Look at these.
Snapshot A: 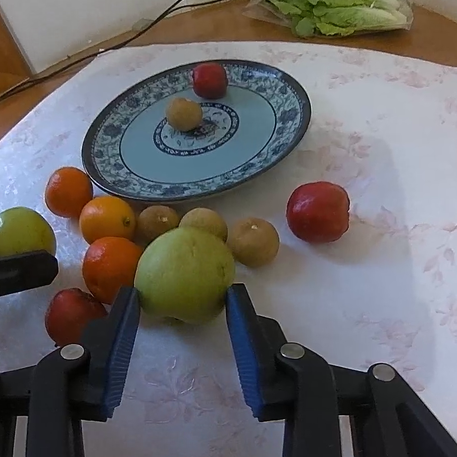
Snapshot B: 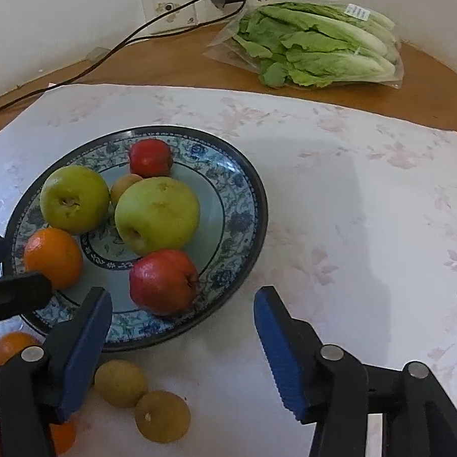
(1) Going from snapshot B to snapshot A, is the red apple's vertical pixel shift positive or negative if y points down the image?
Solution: negative
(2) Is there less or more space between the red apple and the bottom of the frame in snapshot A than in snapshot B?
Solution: more
